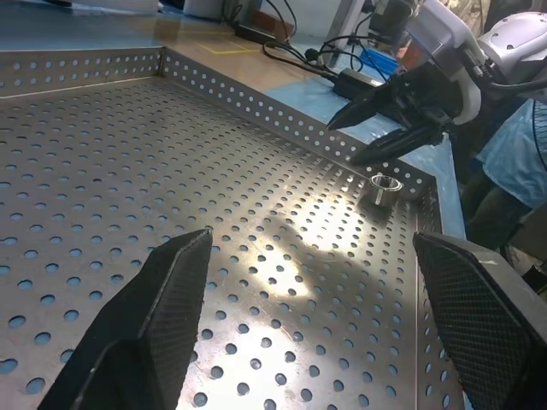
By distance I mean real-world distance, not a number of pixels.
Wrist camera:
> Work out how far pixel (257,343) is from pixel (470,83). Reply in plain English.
That's roughly 10.5 inches.
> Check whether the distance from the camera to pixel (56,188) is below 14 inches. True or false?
True
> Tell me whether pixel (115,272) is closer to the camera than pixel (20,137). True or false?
True
